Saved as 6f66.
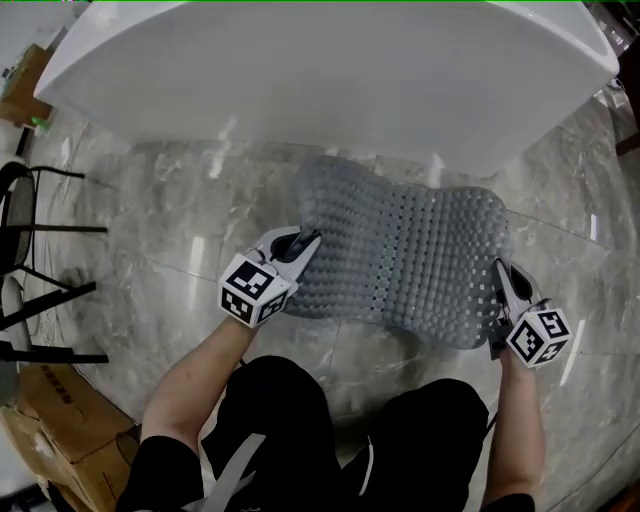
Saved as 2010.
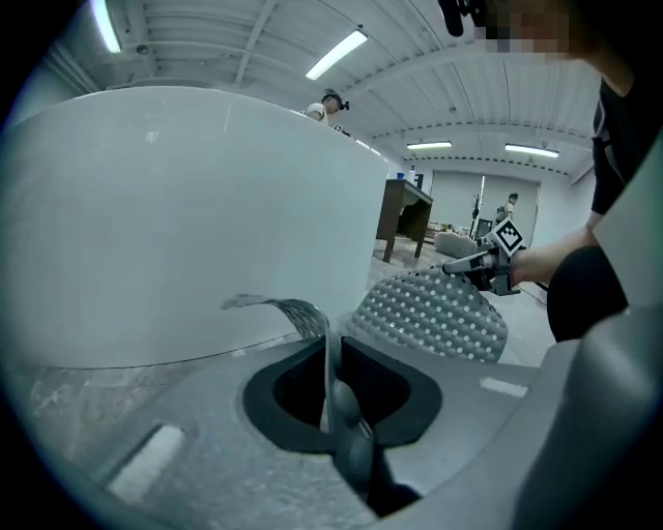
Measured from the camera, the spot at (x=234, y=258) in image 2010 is 286 millimeters away.
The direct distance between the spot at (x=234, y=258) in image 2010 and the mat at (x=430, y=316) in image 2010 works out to 437 millimeters.
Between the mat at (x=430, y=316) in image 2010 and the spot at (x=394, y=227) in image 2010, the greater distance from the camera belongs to the spot at (x=394, y=227) in image 2010.
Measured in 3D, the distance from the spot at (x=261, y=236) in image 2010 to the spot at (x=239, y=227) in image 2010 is 49 millimeters.
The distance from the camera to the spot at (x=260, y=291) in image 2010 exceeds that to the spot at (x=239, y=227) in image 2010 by 71 millimeters.
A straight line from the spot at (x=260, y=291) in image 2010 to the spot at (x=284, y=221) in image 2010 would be 174 millimeters long.
